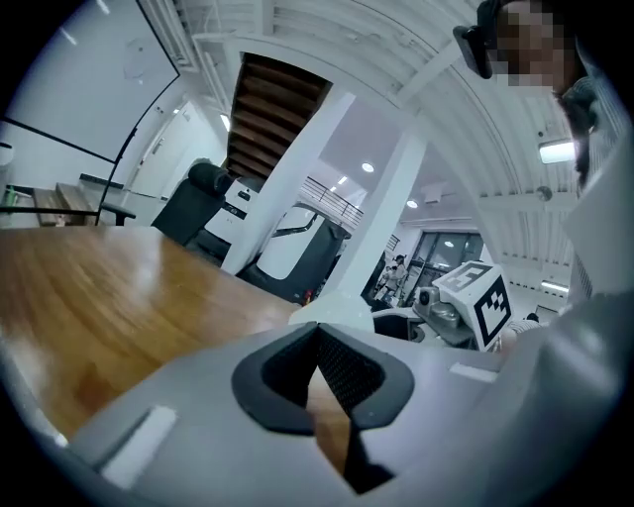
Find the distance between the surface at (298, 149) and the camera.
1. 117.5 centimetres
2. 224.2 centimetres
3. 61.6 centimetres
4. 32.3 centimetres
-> 1
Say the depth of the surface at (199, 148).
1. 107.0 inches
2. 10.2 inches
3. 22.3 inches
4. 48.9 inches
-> 1
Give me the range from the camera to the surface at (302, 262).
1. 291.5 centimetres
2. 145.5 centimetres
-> 2
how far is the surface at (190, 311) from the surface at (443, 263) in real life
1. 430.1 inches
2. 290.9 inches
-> 2
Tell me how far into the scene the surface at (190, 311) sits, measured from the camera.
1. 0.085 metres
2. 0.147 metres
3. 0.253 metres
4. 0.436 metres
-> 3
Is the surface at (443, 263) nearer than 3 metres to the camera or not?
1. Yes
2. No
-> 2
